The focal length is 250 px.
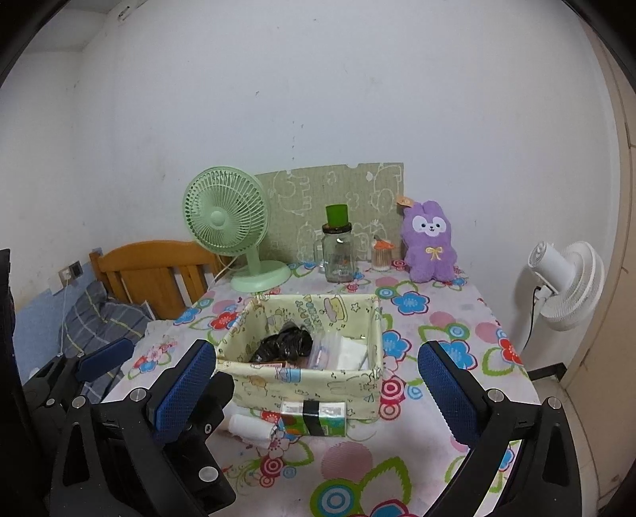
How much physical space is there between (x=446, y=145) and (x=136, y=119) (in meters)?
1.097

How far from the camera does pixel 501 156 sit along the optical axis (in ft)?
1.667

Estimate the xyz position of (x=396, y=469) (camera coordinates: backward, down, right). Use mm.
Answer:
(-193, 216, 87)

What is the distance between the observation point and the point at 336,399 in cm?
24.9

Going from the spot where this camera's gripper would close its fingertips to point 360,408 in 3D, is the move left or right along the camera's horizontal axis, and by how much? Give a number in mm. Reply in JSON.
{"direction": "right", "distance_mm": 50}

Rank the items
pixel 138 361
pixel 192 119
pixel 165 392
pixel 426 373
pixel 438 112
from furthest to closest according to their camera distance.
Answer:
pixel 192 119
pixel 438 112
pixel 138 361
pixel 426 373
pixel 165 392

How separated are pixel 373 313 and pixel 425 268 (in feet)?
0.946

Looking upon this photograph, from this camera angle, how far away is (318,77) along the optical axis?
52.0 cm

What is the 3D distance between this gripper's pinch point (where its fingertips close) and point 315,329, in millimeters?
263

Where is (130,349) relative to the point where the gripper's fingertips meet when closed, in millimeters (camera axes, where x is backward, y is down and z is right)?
(-20, 26, -152)

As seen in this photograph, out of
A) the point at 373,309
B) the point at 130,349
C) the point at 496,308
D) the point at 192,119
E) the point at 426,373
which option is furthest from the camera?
the point at 496,308

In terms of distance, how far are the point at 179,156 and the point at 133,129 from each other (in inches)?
12.13

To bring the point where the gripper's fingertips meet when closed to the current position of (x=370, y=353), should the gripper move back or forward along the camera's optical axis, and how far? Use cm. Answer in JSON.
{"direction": "forward", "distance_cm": 16.9}

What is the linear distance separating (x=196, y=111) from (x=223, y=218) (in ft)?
1.511

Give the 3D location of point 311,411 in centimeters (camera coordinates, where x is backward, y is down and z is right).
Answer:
(-23.4, 15.0, -0.6)

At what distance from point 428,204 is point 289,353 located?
1.761ft

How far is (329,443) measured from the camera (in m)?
0.240

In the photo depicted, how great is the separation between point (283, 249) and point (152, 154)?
631mm

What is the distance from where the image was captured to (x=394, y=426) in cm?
24.8

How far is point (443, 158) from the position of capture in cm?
55.9

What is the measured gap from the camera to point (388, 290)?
0.551 m

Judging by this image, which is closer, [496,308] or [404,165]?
[404,165]

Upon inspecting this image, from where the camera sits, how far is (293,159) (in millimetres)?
639

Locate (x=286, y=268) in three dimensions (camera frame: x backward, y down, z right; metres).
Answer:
(-0.696, -0.012, -0.086)

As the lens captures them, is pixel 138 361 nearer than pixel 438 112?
Yes

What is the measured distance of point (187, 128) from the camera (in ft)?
2.065
